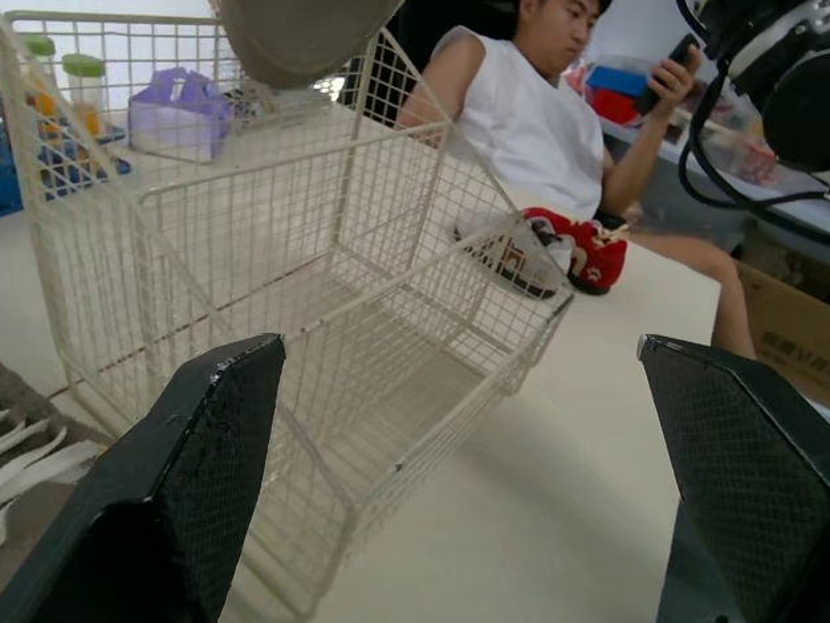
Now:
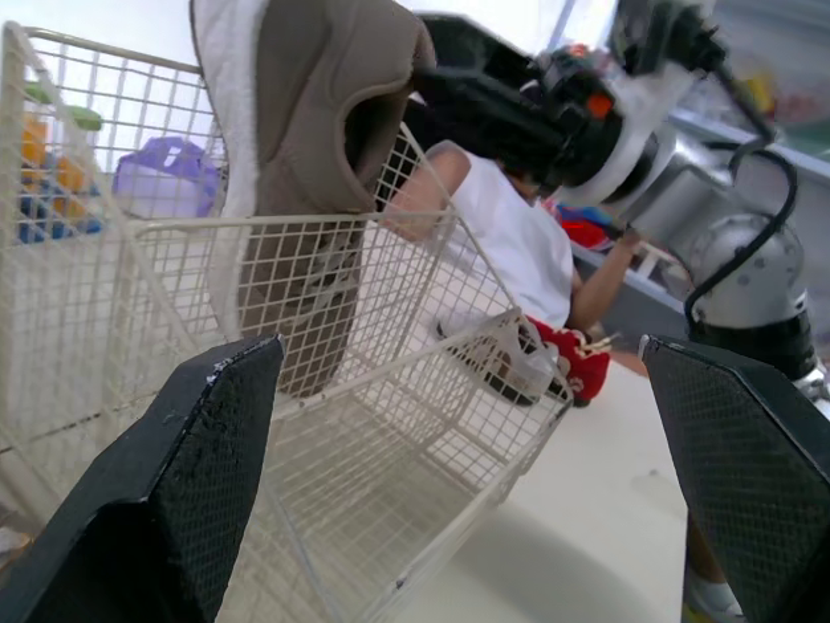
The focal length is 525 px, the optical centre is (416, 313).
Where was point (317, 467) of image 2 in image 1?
[342, 373]
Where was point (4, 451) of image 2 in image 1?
[78, 382]
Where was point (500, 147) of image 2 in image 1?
moved
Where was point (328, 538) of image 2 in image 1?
[354, 432]
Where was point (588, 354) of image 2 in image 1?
[605, 243]
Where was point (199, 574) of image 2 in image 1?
on the gripper
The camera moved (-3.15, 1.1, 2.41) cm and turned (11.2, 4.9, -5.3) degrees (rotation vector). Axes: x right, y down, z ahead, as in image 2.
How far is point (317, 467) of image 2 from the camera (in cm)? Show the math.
In image 1: (342, 373)
Lens distortion: small
With the camera's turn undone = (342, 373) rotated by (-11.2, -4.9, 5.3) degrees = (281, 473)
Disparity in x = 281 − 317 = -36 px
Pixels from centre = 281 − 416 = -135 px
Depth = (focal length × move right − pixels from centre × move ahead) ÷ disparity = (525 × (-3.15) − (-135) × 2.41) ÷ (-36) = (-1653.75 − (-325.35)) ÷ (-36) = -1328.4 ÷ (-36) = 36.9 cm
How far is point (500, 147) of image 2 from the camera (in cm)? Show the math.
In image 1: it moved, so can't triangulate
Depth ≈ 25.8 cm
